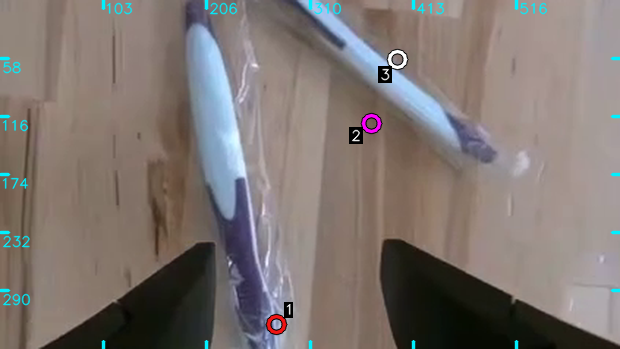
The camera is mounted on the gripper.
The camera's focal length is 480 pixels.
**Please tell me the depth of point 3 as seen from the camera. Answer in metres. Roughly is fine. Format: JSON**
{"answer_m": 0.16}

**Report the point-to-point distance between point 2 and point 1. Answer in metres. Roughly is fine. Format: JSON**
{"answer_m": 0.07}

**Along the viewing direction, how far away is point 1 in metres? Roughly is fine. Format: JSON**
{"answer_m": 0.15}

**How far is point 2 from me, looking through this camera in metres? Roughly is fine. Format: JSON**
{"answer_m": 0.16}

